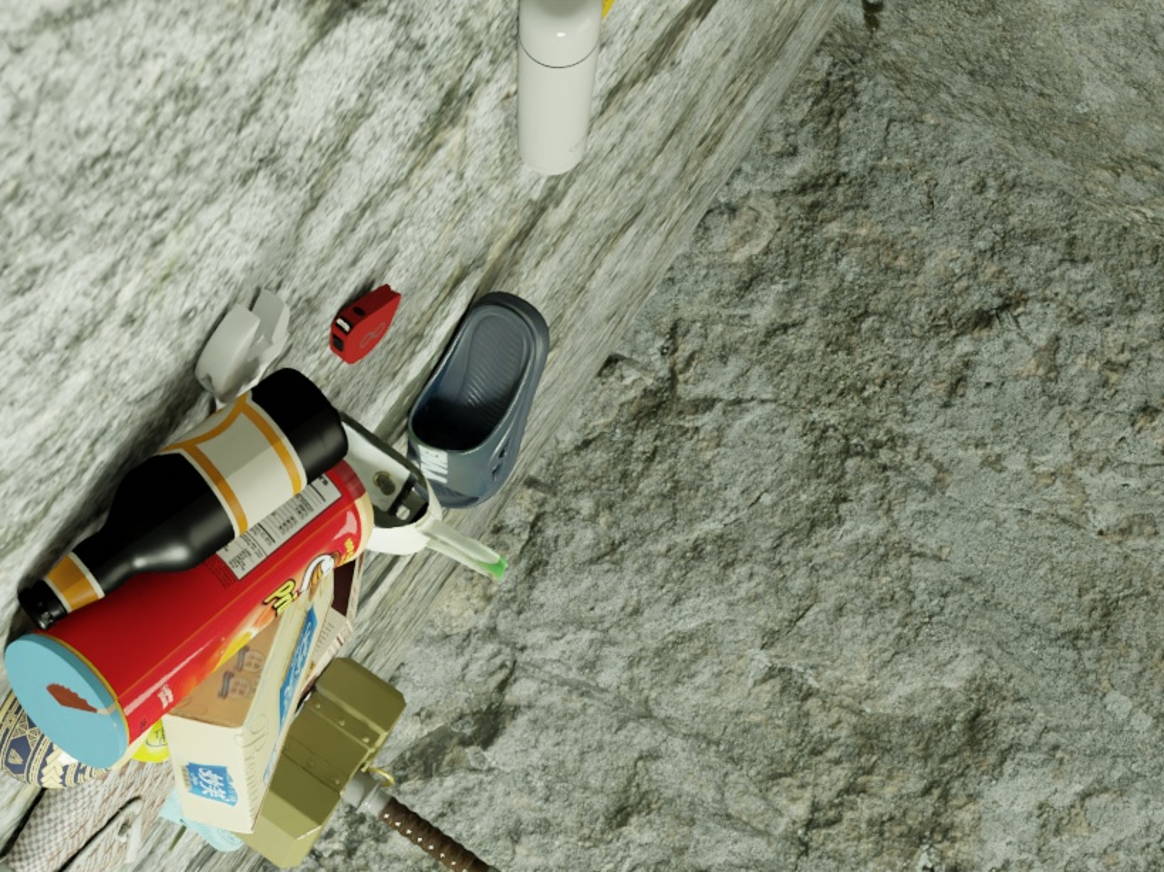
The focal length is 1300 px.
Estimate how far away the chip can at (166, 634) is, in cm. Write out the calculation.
Edges: (24, 710), (371, 523)
Actual span parallel to the image plane ≈ 22.0 cm
Span in the image = √((371 − 24)² + (710 − 523)²) = 394 px
Depth = focal length × actual span ÷ span in the image = 1300 × 22.0 ÷ 394 = 72.6 cm
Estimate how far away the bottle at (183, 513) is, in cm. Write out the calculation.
Edges: (25, 615), (331, 403)
Actual span parallel to the image plane ≈ 19.0 cm
Span in the image = √((331 − 25)² + (615 − 403)²) = 372 px
Depth = focal length × actual span ÷ span in the image = 1300 × 19.0 ÷ 372 = 66.4 cm
